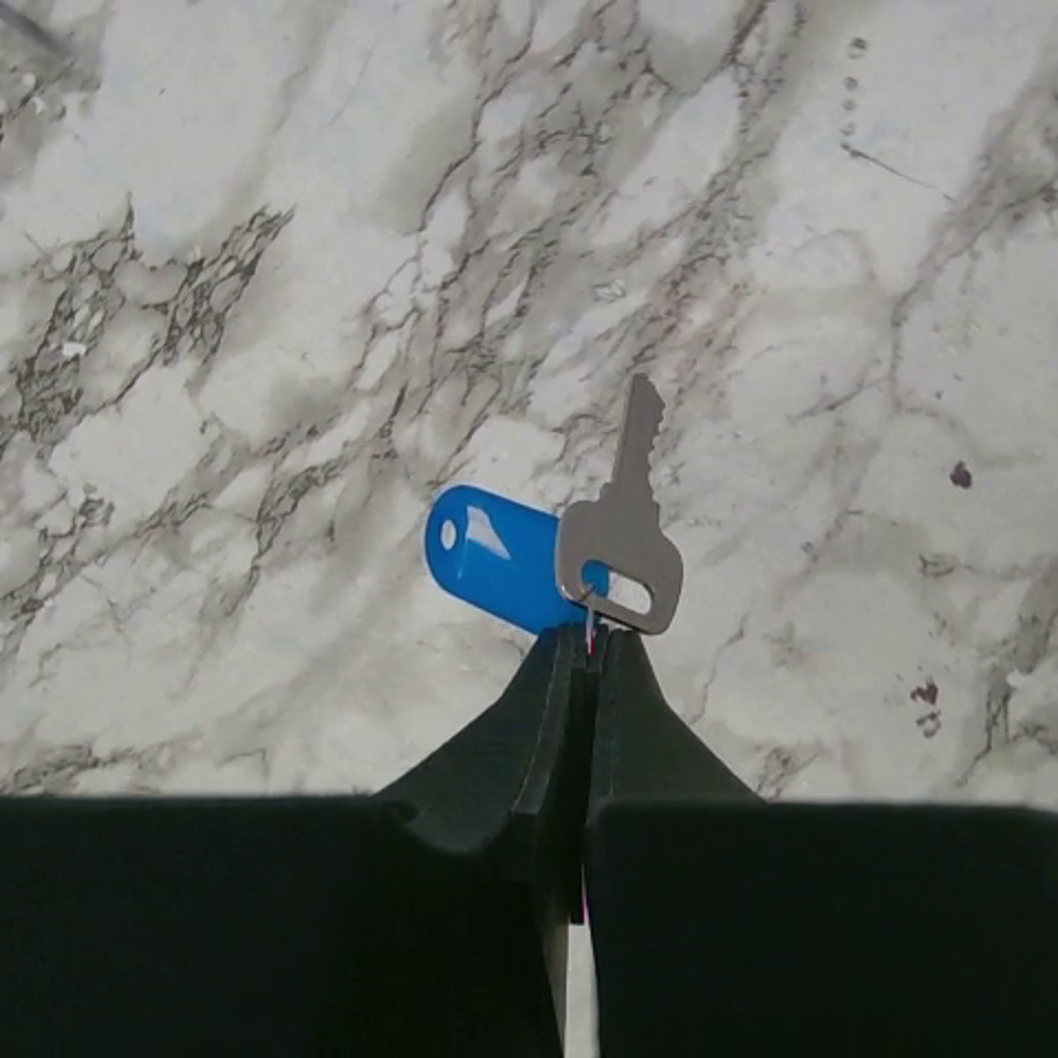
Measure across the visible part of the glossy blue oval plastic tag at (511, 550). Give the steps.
Actual size: about 2.2 cm
Endpoints: (489, 614), (527, 508)
Apparent size = sqrt((527 - 489)^2 + (614 - 508)^2) = 113 px
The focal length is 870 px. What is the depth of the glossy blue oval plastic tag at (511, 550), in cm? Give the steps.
Distance = focal length * actual size / apparent size = 870 * 2.2 / 113 = 16.9 cm
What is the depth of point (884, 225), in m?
0.30
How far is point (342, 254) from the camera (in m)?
0.30
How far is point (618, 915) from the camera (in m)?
0.03
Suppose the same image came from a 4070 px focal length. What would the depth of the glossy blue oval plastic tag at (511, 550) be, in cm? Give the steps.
Distance = focal length * actual size / apparent size = 4070 * 2.2 / 113 = 79.2 cm
